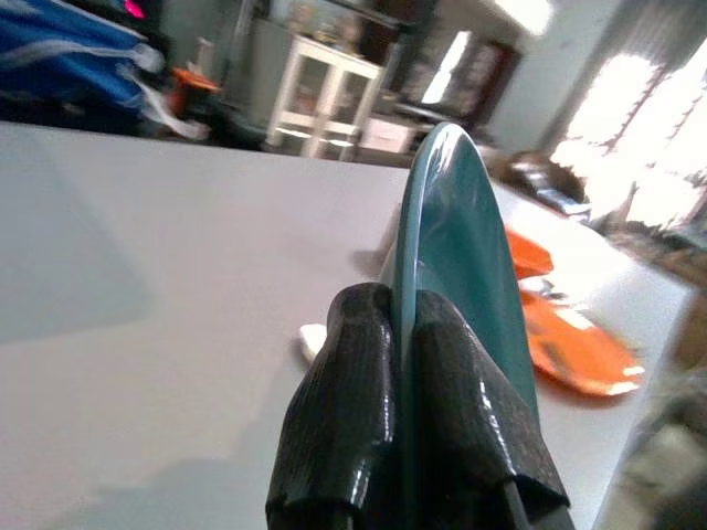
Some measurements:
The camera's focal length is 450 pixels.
Give me the difference in range between the spot at pixel (619, 358) and the spot at pixel (591, 466), the first being farther. Tell me briefly.

165 millimeters, approximately.

hey which is further back, the spot at pixel (420, 308) or the spot at pixel (49, 504)
Answer in a sentence.

My answer is the spot at pixel (49, 504).

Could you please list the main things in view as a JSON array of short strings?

["black gripper fingers", "teal plate", "orange dishes", "white tabletop", "white cabinet", "blue fabric", "bright window"]

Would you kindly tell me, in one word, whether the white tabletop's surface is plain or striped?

Plain

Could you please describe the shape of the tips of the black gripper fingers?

The tips of the black gripper fingers are rounded.

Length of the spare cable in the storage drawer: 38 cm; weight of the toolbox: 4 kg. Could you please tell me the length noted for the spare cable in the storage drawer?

The spare cable's length is noted as 38 cm.

In this picture, how far from the camera is the teal plate @ (458, 260)? Tell me briefly.

Roughly 193 millimeters.

Tell me the distance from the viewpoint to the spot at pixel (525, 360). Tell me briefly.

Depth: 220 millimeters.

